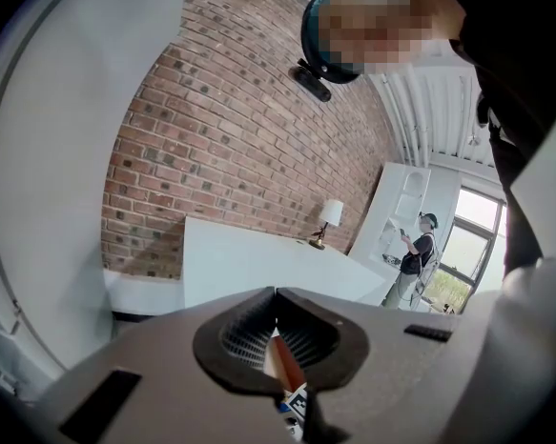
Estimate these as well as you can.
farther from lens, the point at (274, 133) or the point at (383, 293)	The point at (383, 293).
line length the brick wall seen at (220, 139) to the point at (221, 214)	37.6 centimetres.
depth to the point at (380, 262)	148.5 centimetres.
